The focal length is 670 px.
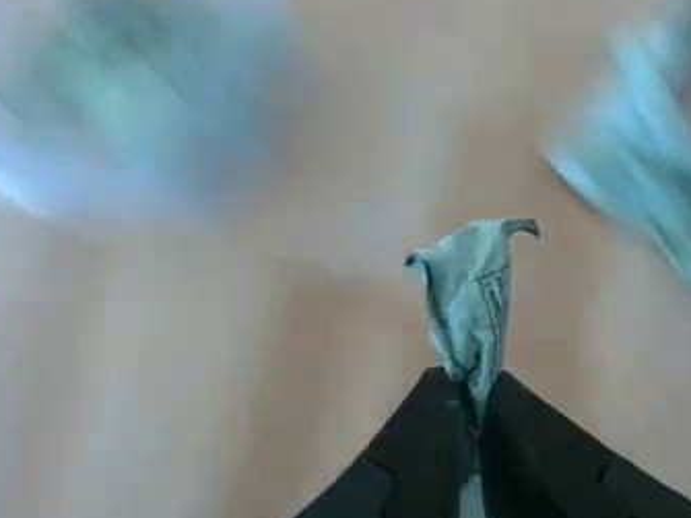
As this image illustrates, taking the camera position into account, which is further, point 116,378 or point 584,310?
point 116,378

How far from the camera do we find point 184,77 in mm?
195

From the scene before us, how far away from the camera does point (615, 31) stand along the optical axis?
0.553 feet

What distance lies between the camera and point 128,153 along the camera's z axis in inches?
7.68

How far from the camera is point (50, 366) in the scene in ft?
0.619

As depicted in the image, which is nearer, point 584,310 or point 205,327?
point 584,310

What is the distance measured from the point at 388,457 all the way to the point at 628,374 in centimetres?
10.0

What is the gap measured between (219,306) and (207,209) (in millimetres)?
27

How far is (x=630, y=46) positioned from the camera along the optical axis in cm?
16.5

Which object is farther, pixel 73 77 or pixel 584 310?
pixel 73 77

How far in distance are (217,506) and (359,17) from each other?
5.33 inches

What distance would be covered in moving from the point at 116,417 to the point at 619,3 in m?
0.171

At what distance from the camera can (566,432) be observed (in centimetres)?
7.8

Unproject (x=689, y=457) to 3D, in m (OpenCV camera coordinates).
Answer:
(0.079, 0.045, 0.145)

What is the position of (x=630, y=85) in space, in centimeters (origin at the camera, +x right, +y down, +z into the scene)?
(7.0, -4.3, 15.9)

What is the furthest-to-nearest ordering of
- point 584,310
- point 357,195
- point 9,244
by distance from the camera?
point 9,244 → point 357,195 → point 584,310

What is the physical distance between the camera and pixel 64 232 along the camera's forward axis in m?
0.196

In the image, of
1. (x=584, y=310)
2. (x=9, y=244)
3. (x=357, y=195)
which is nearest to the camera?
(x=584, y=310)

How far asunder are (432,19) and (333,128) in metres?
0.040

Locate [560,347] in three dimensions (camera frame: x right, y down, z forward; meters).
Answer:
(0.052, 0.021, 0.157)

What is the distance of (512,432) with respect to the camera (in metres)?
0.079

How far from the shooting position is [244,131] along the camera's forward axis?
18.8 centimetres

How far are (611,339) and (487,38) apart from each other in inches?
3.35
